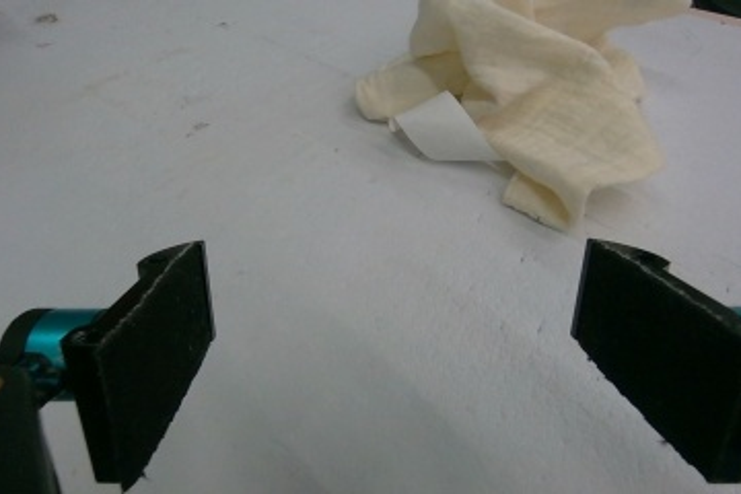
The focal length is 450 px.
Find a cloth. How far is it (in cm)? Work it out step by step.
Location: (536, 93)
Edge pixels: (363, 115), (643, 115)
Apparent size = 643 - 363 = 280 px
Actual size: about 13.5 cm
Depth = focal length * actual size / apparent size = 450 * 13.5 / 280 = 21.7 cm
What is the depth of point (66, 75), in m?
0.307
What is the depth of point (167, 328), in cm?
8.0
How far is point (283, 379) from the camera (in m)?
0.153
